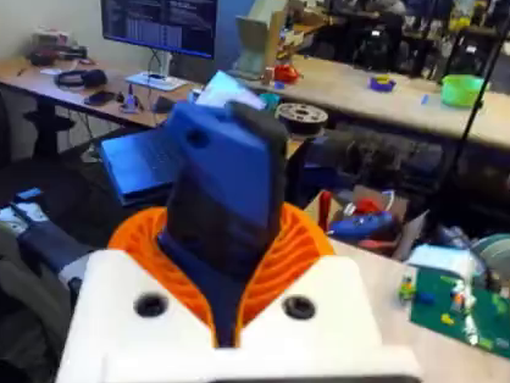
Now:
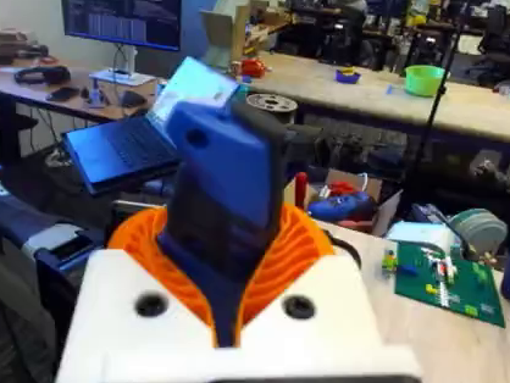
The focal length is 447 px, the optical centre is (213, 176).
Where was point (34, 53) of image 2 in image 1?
[74, 54]
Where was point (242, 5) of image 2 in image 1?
[277, 10]
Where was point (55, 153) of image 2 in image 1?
[90, 149]
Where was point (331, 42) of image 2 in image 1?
[367, 47]
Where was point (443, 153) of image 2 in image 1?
[480, 164]
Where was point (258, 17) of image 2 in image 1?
[294, 18]
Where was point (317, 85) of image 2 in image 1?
[350, 93]
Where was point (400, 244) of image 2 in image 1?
[420, 270]
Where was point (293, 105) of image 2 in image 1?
[323, 116]
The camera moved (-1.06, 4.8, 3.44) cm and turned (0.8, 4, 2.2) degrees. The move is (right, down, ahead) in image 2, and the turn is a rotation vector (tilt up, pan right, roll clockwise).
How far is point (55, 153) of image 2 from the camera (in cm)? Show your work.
In image 1: (90, 149)
Lens distortion: small
Corrected for the turn = (90, 149) rotated by (-0.8, -4, -2.2) degrees = (55, 160)
Parallax in y = 160 - 153 = 7 px, too small to triangulate
Depth by eye ~ 287.6 cm
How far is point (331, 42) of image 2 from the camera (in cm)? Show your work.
In image 1: (367, 47)
Lens distortion: small
Corrected for the turn = (367, 47) rotated by (-0.8, -4, -2.2) degrees = (328, 51)
Parallax in y = 51 - 42 = 9 px, too small to triangulate
Depth by eye ~ 266.3 cm
